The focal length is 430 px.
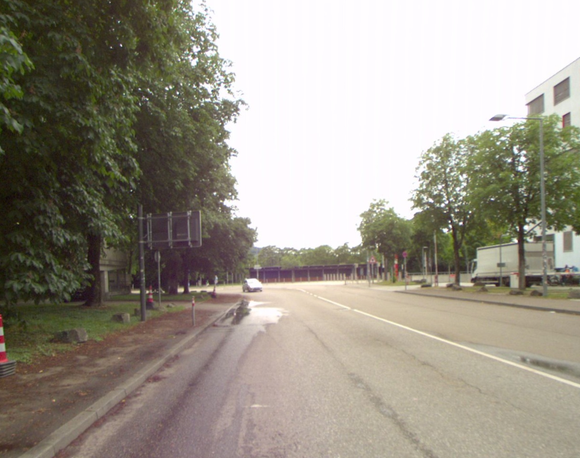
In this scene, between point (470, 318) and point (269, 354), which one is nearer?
point (269, 354)

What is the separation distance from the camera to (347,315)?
17.9 meters

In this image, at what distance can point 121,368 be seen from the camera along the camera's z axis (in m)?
7.60

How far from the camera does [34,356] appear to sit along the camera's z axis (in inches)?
331

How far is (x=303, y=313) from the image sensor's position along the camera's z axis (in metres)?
20.1

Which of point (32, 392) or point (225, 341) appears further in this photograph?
point (225, 341)

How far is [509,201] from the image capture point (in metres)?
25.8

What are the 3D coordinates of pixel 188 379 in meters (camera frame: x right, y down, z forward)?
(-1.78, 2.62, 7.18)

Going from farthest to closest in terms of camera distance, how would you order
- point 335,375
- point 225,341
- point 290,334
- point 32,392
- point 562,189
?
point 562,189 → point 290,334 → point 225,341 → point 335,375 → point 32,392

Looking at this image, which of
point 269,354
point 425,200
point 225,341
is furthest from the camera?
point 425,200

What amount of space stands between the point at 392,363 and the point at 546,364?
8.62 ft

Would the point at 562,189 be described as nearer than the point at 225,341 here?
No

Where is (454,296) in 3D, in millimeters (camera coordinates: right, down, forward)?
(9090, 3865, 24562)

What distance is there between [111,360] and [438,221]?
30119mm

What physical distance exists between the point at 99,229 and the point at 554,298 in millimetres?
19081

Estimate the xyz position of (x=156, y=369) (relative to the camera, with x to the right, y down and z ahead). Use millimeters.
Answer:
(-2447, 2547, 7504)

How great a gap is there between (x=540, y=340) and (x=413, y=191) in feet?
77.5

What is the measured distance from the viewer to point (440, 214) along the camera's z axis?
3152cm

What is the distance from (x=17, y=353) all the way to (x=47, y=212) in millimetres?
3199

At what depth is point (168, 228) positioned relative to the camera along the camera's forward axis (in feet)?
51.3

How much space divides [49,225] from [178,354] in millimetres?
3697

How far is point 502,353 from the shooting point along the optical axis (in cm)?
884

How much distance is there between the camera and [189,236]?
50.8ft
